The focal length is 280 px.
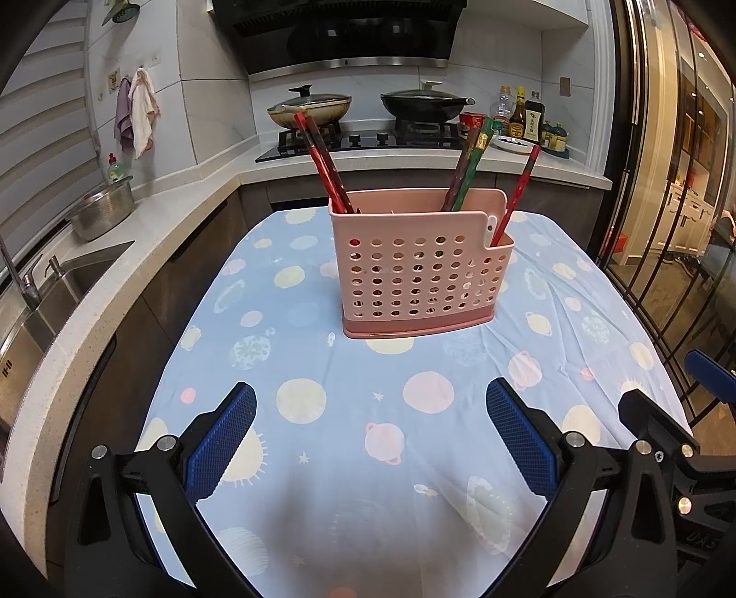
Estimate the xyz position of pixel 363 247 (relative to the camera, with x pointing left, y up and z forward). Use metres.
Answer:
(0.005, 0.044, 0.241)

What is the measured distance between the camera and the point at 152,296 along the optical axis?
0.410 metres

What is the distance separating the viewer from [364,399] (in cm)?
25.3

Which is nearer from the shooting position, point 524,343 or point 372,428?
point 372,428

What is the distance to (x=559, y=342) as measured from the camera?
0.286 metres

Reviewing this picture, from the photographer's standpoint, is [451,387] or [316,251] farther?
[316,251]

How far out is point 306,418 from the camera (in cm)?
23.9

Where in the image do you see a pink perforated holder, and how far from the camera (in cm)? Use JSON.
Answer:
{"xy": [416, 276], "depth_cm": 26.3}

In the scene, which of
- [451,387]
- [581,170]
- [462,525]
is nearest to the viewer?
[462,525]

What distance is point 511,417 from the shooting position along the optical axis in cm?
8.4

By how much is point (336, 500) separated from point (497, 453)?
0.463 feet

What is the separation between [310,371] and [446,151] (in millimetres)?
776

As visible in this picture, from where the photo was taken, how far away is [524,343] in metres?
0.291

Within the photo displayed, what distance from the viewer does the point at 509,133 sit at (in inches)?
38.60

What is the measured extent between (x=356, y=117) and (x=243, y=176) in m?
0.687

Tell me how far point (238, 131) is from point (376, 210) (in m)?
1.062

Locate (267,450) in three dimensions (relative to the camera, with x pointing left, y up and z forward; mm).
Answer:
(89, -134, 213)

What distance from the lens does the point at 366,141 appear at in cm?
88.1
